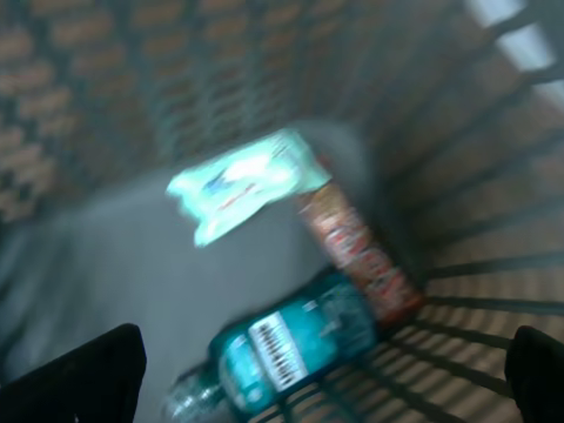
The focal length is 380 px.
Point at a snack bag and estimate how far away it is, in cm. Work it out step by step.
Pixel: (269, 170)
Edges: (185, 212), (309, 150)
Apparent size = √((309 - 185)² + (212 - 150)²) = 139 px
Actual size ≈ 12.8 cm
Depth = focal length × actual size / apparent size = 380 × 12.8 / 139 = 35.0 cm
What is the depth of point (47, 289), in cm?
30.7
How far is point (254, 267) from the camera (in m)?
0.348
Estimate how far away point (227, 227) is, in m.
0.334
